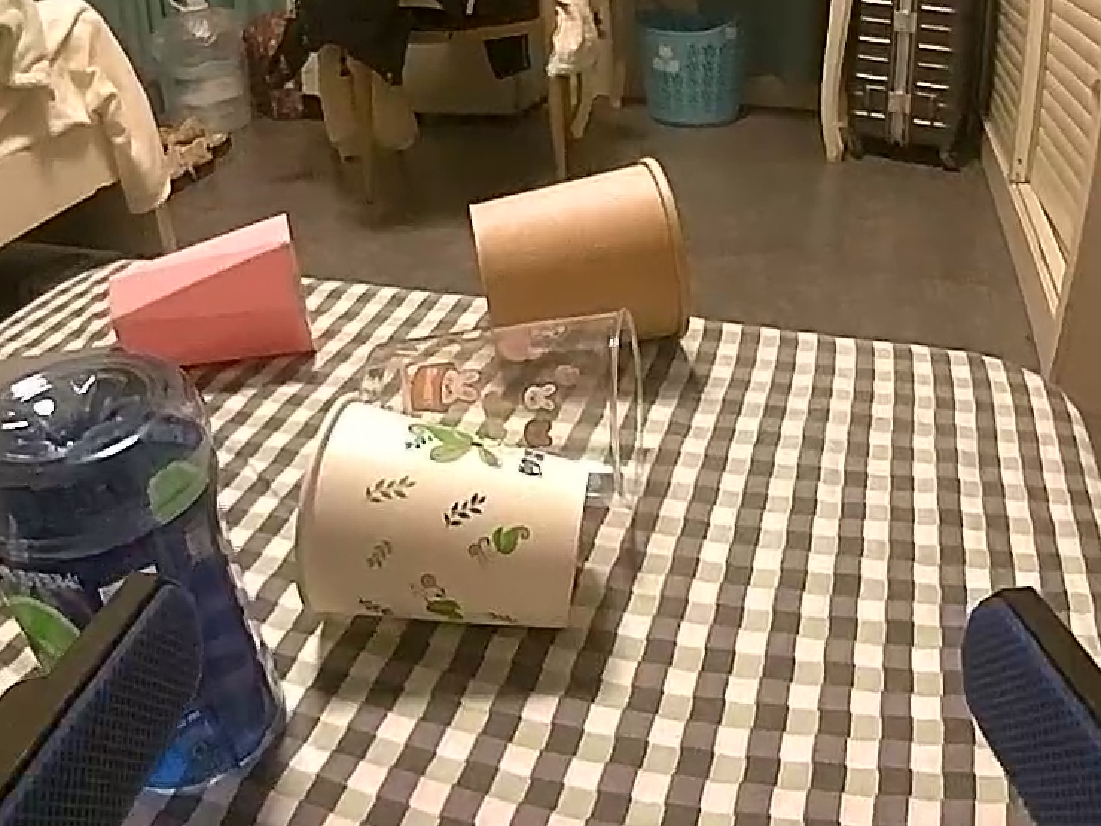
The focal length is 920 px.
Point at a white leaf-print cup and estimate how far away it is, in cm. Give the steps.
Position in the image: (445, 521)
Endpoints: (300, 503), (580, 545)
Size in the image = √((580 − 300)² + (545 − 503)²) = 283 px
Real size ≈ 8.1 cm
Depth = focal length × real size / size in the image = 920 × 8.1 / 283 = 26.3 cm
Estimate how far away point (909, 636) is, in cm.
27.2
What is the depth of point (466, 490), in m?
0.261
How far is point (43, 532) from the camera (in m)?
0.176
